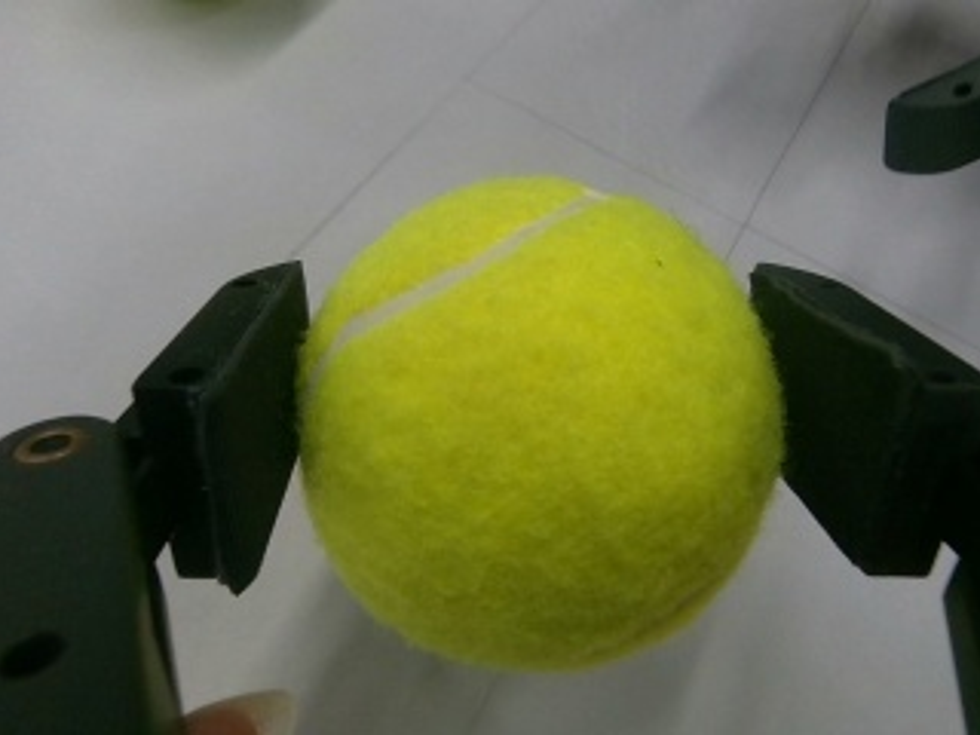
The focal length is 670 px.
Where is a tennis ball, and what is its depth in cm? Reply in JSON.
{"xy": [540, 396], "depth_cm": 7.3}
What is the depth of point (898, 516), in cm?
7.9
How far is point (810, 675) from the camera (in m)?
0.13
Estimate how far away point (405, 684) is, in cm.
12.4
